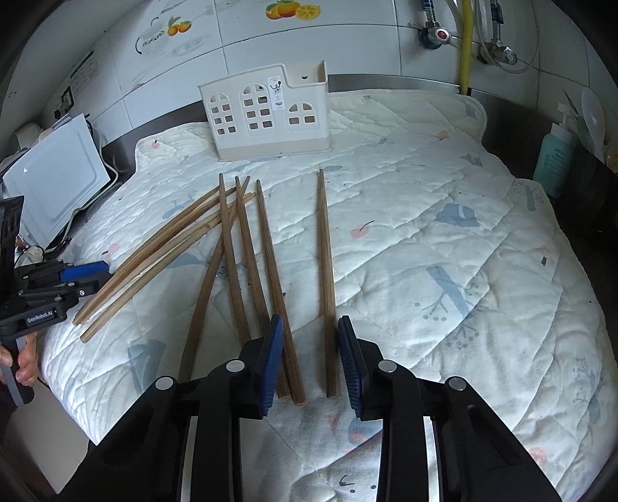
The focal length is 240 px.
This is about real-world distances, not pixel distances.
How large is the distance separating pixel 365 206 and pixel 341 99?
0.265m

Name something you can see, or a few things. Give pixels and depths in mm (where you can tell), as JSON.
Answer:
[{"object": "white appliance", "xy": [54, 182]}, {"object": "lone chopstick", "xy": [326, 278], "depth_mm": 153}, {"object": "teal bottle", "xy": [554, 162]}]

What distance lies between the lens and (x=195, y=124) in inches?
15.62

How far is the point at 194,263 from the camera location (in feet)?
0.608

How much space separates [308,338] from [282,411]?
4.4 centimetres

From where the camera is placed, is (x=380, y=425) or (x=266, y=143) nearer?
(x=380, y=425)

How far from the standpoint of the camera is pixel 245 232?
19.7cm

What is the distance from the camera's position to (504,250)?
0.149 m

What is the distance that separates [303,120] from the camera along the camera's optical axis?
29.0cm

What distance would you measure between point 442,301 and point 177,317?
0.590ft

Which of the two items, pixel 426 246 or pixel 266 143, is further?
pixel 266 143

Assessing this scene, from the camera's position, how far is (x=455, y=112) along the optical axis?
0.987ft

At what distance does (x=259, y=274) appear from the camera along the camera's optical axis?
0.547ft

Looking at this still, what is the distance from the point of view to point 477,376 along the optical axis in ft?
0.308

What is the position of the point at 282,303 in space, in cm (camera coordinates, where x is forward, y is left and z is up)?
(14.4, 1.5, -2.5)

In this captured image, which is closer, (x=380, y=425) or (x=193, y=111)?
(x=380, y=425)

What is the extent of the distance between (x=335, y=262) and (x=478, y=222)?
0.141 meters

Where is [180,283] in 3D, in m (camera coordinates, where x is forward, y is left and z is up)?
(0.172, 0.103, -0.017)
